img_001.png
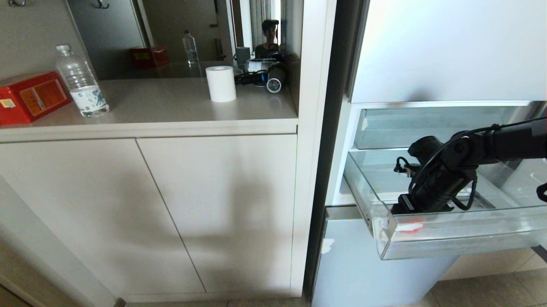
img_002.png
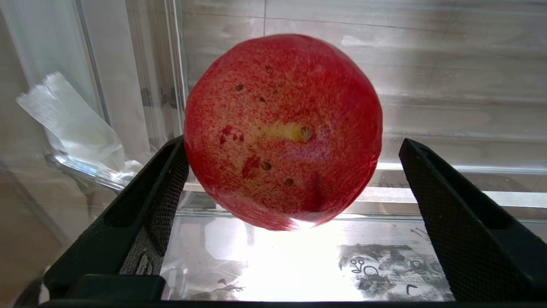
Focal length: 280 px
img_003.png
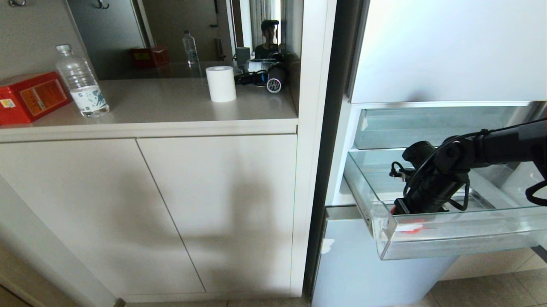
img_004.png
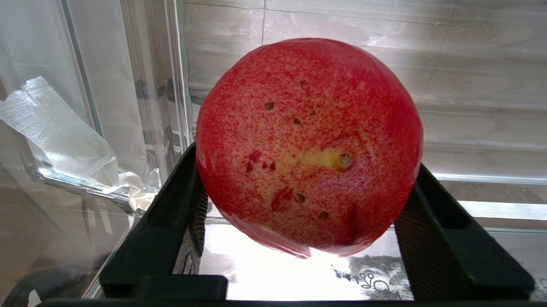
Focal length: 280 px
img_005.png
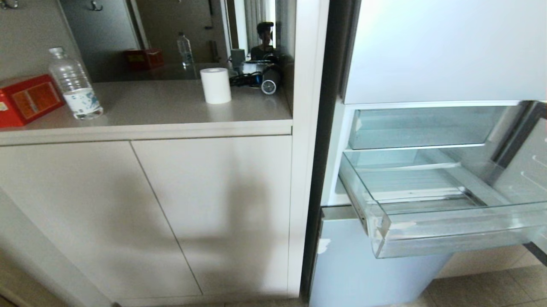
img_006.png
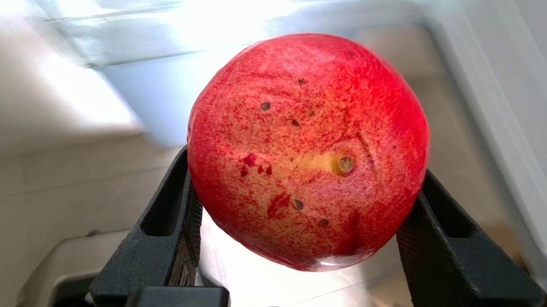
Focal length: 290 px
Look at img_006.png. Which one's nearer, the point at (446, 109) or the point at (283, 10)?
The point at (283, 10).
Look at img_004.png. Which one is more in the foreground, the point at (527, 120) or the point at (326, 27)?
The point at (326, 27).
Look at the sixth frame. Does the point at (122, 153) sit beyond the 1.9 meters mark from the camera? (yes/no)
No.
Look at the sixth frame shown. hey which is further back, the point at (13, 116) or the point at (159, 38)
The point at (13, 116).
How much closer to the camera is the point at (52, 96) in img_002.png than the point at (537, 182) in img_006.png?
0.245 meters.
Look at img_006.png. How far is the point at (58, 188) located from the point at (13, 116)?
Approximately 0.399 meters.
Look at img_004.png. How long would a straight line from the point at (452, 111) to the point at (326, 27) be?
Approximately 0.571 meters.
